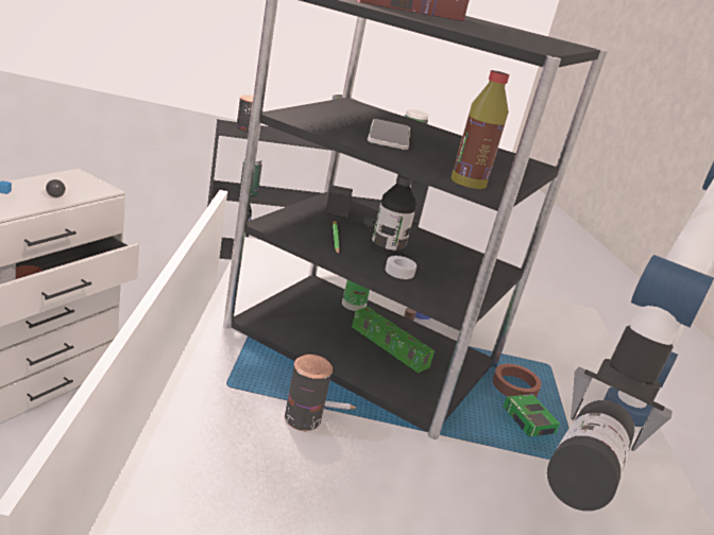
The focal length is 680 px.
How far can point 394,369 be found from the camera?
4.547 ft

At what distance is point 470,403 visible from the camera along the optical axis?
1.362 m

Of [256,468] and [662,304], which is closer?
[662,304]

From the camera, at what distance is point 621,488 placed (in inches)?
48.32

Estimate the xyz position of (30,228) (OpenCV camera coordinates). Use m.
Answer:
(-0.944, -0.112, 1.958)

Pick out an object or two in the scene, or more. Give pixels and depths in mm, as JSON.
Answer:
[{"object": "phone", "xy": [389, 134], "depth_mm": 1253}, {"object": "bottle", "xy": [394, 219], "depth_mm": 1300}, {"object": "box", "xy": [530, 415], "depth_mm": 1323}]

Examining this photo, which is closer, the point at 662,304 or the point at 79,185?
the point at 662,304

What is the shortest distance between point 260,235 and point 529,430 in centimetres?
63.3

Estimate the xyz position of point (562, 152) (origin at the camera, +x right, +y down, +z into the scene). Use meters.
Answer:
(0.387, -0.217, 1.293)

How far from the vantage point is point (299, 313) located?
1.507 m

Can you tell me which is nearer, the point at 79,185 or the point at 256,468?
the point at 256,468

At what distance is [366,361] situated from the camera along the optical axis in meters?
1.392

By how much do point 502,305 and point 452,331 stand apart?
0.244 meters

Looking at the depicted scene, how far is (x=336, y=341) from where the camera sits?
1.438 meters

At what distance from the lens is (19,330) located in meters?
2.072

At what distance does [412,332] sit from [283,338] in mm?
304

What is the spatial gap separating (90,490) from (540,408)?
2.740ft

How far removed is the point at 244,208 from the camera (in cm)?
131.0
